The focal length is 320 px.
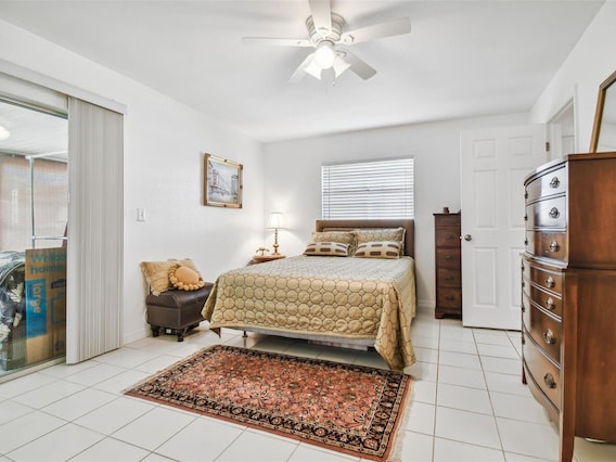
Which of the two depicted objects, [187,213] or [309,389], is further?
[187,213]

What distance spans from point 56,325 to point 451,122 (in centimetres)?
468

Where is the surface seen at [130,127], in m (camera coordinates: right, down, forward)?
(-1.65, -0.97, 3.01)

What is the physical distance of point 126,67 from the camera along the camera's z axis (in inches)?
110

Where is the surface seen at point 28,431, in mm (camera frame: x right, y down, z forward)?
(-1427, 1024, 1666)

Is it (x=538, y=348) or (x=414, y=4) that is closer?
(x=538, y=348)

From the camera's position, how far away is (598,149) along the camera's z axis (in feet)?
6.25

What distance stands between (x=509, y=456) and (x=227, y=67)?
126 inches

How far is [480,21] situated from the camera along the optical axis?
211 centimetres

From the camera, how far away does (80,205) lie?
101 inches

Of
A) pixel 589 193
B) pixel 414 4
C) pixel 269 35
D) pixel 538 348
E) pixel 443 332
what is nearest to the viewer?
pixel 589 193

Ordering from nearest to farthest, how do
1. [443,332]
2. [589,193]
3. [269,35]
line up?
[589,193] < [269,35] < [443,332]

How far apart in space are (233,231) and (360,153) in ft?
6.99

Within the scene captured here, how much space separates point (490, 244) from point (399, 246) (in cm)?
99

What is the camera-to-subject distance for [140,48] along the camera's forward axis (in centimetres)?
249

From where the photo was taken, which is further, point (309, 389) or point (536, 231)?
point (309, 389)

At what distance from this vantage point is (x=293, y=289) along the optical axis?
8.16ft

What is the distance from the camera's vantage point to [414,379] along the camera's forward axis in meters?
2.16

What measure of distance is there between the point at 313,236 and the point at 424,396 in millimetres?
2791

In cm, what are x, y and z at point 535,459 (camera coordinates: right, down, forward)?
(100, 100, 137)

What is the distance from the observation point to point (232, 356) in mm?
2568

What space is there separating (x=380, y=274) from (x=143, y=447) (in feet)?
6.09

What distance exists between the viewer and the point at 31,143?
8.38 feet
